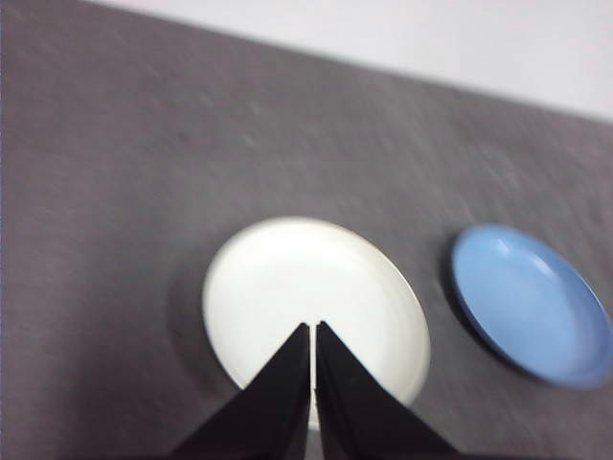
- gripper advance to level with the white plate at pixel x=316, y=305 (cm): 25
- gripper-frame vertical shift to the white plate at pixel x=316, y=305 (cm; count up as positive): -14
